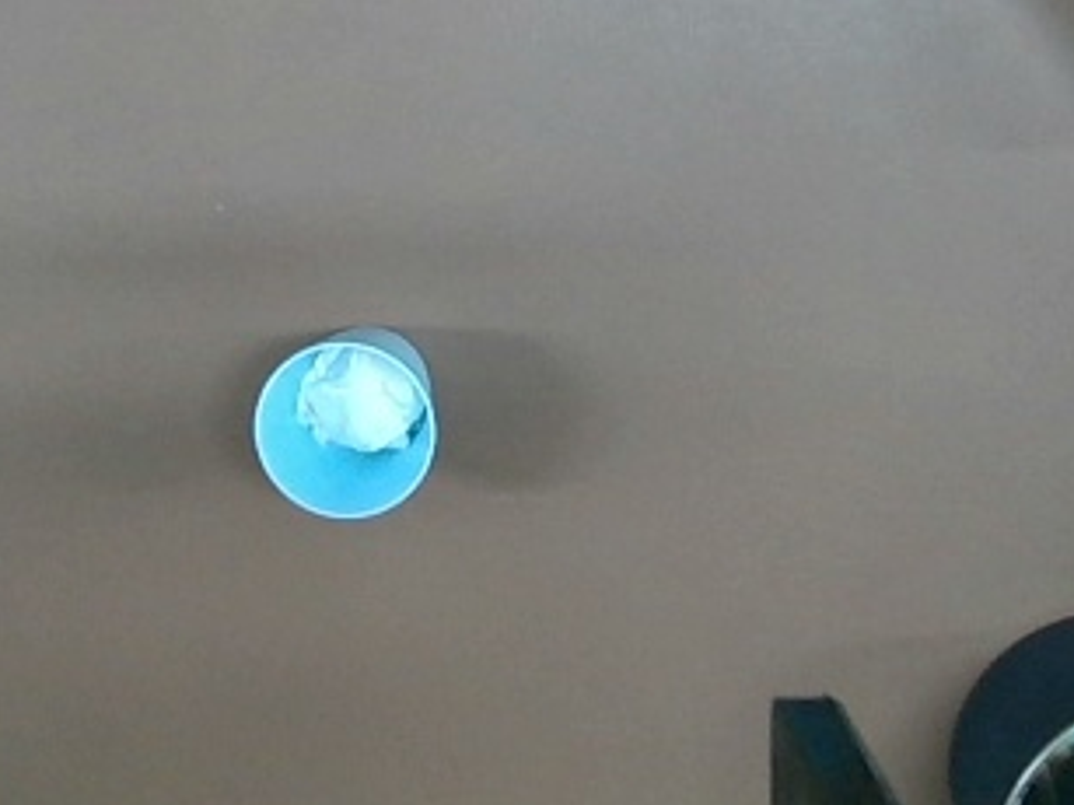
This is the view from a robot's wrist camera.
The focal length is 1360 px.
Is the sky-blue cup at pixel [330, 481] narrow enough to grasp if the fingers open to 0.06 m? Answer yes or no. No
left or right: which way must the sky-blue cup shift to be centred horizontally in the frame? Right
